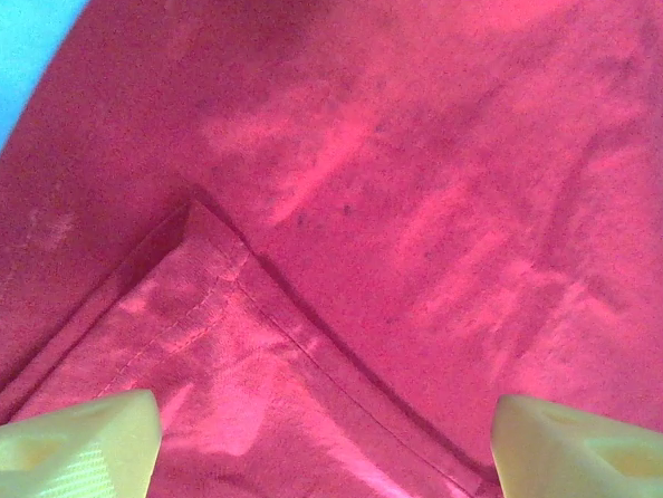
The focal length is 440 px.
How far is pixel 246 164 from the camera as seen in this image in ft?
0.397

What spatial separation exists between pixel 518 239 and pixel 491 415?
0.091 meters

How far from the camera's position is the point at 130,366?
0.410ft

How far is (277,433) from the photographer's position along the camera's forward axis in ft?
0.517

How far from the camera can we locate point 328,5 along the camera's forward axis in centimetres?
11.7

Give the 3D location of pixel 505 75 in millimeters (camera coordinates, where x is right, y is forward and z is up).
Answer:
(59, 150, 59)

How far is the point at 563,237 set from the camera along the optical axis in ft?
0.630

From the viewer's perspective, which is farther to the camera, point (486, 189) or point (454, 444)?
point (454, 444)

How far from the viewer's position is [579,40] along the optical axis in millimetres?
159

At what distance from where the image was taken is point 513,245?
0.590ft

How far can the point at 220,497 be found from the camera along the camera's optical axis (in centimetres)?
15.6

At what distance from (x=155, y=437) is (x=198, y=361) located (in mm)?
41

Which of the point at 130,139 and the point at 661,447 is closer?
the point at 661,447

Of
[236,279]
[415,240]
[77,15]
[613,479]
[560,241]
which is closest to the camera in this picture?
[613,479]

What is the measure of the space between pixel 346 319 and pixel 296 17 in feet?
0.312

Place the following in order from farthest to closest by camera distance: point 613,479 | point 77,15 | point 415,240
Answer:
point 415,240, point 77,15, point 613,479

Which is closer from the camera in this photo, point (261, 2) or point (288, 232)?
point (261, 2)

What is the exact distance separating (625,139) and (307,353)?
0.530 ft

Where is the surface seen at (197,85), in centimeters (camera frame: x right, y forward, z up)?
(-3.4, 10.9, 4.1)

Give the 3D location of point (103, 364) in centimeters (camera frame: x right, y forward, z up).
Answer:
(-6.4, 12.1, -3.3)

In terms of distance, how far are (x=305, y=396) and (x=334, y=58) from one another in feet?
0.368

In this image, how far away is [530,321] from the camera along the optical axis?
20.1cm

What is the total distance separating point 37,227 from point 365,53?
98 millimetres
